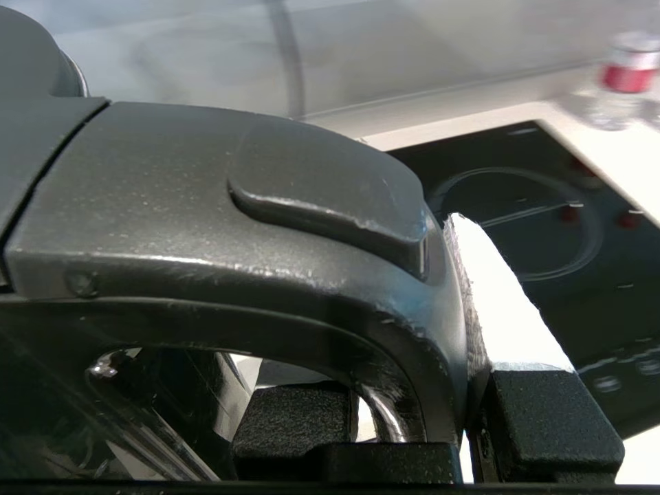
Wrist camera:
1. Not the pixel distance, the real one: how far is the spot at (621,283) from the spot at (518,344) in m? Use a full sentence.
The spot at (621,283) and the spot at (518,344) are 0.442 m apart.
2. Checking: how far is the spot at (518,344) from my camera right now in m? Use a full sentence.
The camera depth at the spot at (518,344) is 0.083 m.
3. How far into the scene is the spot at (611,306), counting from the camera in m? Use a full sentence.
Relative to the camera, the spot at (611,306) sits at a depth of 0.419 m.
4. Guess how far the spot at (57,19) is from the lens. Give it in m. Use a full sentence.
Seen from the camera, the spot at (57,19) lies at a depth of 0.482 m.
5. What depth does the camera see the spot at (166,58) at in m? Use a full sentence.
Seen from the camera, the spot at (166,58) lies at a depth of 0.536 m.
